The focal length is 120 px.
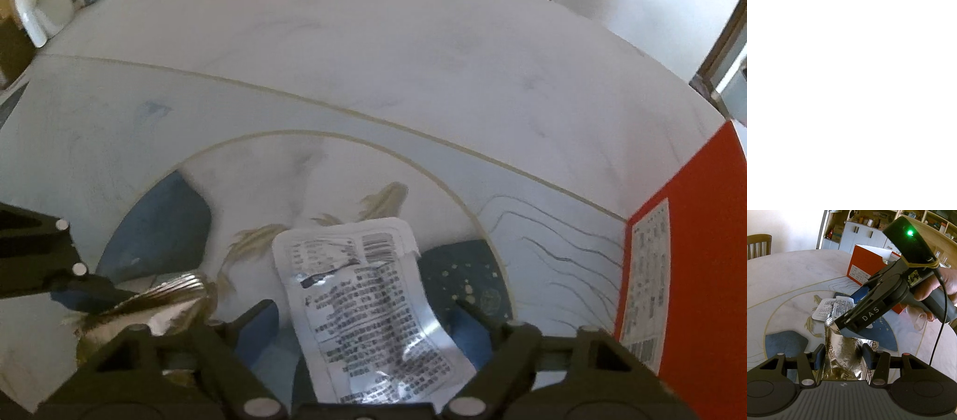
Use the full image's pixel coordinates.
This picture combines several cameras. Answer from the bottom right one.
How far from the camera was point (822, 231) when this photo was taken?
2438 mm

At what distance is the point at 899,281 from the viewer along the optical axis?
121mm

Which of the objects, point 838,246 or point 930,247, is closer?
point 930,247

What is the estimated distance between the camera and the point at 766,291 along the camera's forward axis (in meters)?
0.233

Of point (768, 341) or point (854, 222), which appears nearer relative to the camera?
point (768, 341)

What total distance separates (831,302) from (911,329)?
0.693 ft

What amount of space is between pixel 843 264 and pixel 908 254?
0.391 meters

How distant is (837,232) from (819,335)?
292.6cm

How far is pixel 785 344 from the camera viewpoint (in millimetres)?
167

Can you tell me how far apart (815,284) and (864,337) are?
0.190 meters

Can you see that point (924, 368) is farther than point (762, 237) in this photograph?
No

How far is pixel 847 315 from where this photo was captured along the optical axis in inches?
6.32

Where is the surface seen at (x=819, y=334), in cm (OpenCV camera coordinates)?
(-5.5, 3.3, 20.2)

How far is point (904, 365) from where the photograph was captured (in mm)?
74

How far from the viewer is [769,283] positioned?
254 millimetres

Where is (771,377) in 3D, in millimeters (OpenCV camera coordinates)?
(-47, 37, 52)

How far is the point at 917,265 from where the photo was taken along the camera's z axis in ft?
0.351
